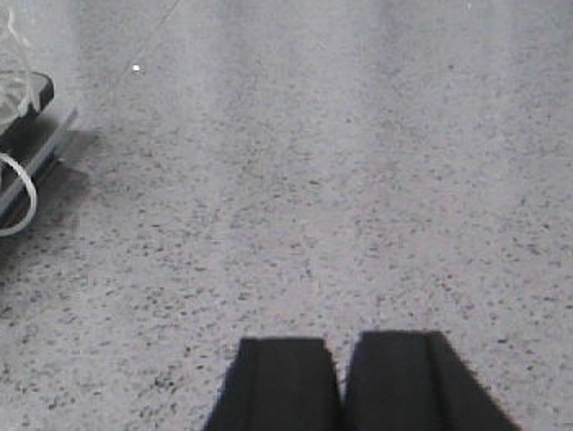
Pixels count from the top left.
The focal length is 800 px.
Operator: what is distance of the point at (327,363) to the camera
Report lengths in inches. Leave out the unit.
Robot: 4.3
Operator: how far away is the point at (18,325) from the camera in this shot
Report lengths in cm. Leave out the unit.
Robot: 27.6
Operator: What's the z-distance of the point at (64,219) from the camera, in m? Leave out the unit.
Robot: 0.338
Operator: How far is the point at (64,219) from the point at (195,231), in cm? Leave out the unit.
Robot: 5.7
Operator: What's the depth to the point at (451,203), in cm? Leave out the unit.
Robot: 33.4
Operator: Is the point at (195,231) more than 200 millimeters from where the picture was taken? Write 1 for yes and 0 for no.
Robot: 1
